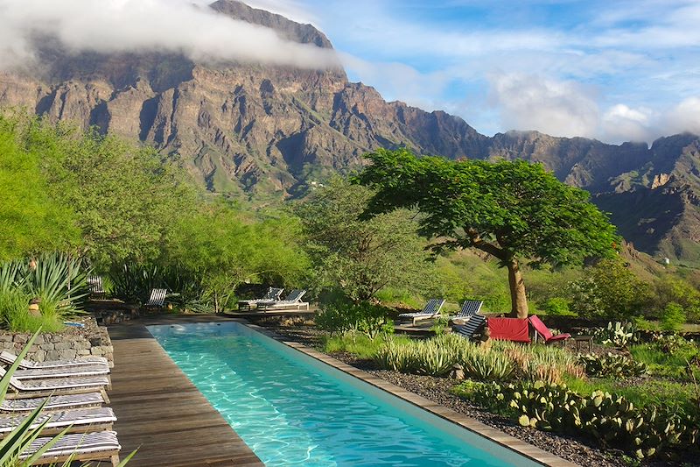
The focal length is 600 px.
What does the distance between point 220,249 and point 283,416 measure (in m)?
11.8

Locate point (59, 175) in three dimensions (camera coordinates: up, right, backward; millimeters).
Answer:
(1786, -8970, -18641)

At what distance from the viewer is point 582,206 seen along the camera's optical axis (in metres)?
13.2

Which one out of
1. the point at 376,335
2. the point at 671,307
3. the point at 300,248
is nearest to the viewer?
the point at 376,335

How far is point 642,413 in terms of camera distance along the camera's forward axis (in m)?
5.99

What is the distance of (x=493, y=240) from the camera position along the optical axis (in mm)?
14469

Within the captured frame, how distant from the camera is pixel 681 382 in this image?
851 cm

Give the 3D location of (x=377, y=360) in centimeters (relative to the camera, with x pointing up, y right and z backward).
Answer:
(-212, 46, -1007)

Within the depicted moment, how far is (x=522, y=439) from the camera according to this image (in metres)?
5.82

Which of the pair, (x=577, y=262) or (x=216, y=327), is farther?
(x=216, y=327)

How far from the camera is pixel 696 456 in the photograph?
5.40 m

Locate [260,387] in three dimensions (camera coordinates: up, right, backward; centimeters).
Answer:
(-259, -151, -1012)

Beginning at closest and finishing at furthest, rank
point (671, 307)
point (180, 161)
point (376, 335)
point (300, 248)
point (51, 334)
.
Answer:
point (51, 334) < point (376, 335) < point (671, 307) < point (300, 248) < point (180, 161)

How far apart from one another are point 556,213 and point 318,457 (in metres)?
8.25

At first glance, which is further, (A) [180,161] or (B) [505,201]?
(A) [180,161]

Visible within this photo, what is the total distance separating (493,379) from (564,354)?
1688mm

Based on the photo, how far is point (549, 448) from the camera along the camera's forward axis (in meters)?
5.55

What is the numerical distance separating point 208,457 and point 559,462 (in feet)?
9.80

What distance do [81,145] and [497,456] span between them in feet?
69.1

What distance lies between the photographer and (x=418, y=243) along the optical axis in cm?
1780

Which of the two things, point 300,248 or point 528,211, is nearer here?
point 528,211

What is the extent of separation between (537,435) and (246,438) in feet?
11.2

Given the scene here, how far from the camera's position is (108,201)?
1933 cm
